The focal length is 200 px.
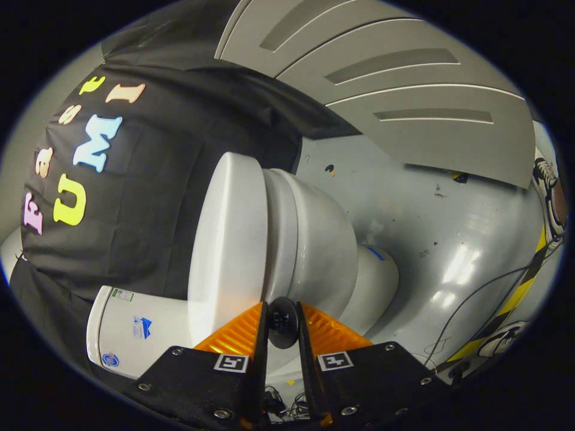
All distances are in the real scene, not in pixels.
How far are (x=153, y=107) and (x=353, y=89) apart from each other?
1041mm

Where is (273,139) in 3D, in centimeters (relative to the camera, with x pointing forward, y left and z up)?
(101.5, 7.6, 48.3)

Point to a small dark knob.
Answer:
[283, 323]

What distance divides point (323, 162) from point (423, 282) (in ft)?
2.095

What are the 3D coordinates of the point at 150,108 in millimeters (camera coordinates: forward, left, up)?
(697, 721, 670)

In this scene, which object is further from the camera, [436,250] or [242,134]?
[242,134]

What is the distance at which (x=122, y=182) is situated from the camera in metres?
0.727

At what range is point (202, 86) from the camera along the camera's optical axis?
75.0 centimetres

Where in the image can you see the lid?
[226,245]

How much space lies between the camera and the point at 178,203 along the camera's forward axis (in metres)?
0.865

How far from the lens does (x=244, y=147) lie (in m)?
0.950

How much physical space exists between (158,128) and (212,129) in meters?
0.296

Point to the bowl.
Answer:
(314, 239)

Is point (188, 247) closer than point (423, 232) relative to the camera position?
No

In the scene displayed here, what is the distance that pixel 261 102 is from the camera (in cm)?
87.8

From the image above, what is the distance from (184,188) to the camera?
0.866 meters

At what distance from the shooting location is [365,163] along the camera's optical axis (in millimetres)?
592

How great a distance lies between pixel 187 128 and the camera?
0.812 m

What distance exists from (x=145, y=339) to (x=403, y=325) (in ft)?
1.823

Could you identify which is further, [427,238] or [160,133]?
[160,133]
